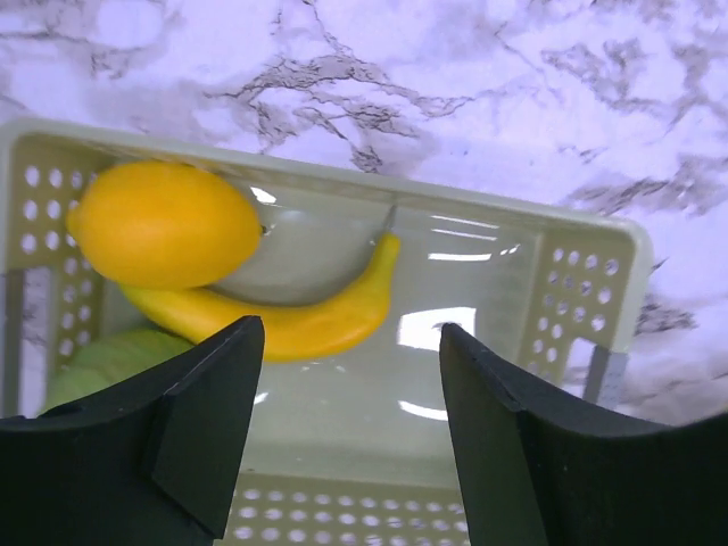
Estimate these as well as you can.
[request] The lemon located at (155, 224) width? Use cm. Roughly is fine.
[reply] 6 cm.
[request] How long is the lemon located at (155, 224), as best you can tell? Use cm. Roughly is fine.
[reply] 9 cm.
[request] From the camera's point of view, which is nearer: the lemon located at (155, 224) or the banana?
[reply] The lemon.
